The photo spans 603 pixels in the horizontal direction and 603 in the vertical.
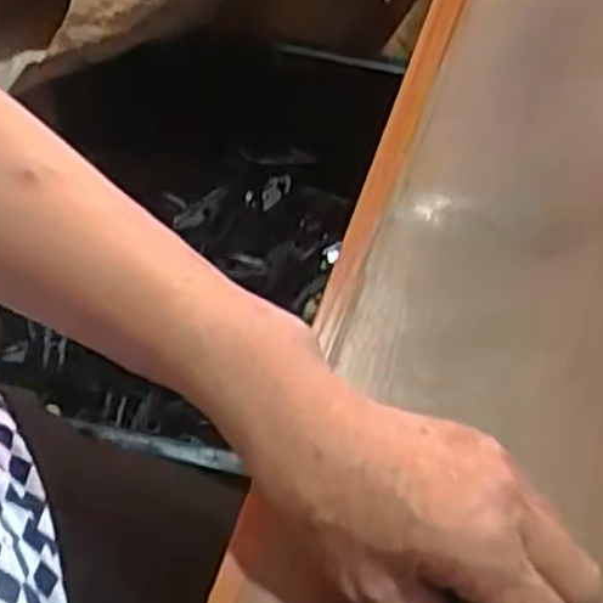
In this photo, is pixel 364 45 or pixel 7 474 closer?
pixel 7 474

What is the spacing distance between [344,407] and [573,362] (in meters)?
0.151

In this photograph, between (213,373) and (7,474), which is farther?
(7,474)

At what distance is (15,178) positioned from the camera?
294mm

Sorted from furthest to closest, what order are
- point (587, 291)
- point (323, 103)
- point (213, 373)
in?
point (323, 103), point (587, 291), point (213, 373)

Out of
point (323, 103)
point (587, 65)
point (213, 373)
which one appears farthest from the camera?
point (323, 103)

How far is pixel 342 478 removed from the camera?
0.897 feet

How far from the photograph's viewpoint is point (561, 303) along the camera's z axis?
39.9 cm

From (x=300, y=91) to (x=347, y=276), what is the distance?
490 mm

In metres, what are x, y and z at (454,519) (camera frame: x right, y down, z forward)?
(0.049, 0.070, 0.267)

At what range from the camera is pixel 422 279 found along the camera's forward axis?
0.403 meters

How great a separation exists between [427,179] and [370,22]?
1.633 feet

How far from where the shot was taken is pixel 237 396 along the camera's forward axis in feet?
0.919

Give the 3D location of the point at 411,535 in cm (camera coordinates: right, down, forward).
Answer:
(3.5, 7.5, 26.6)

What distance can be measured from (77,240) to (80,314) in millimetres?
28

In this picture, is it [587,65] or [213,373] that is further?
[587,65]

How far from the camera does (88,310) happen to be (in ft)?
0.977

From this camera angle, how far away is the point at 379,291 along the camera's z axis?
0.397 meters

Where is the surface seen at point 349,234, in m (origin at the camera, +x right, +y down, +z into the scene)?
(0.022, -0.030, 0.400)

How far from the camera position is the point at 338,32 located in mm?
878

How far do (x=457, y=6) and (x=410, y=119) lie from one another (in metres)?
0.074

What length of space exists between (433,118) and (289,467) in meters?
0.218

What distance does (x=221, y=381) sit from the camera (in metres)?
0.281
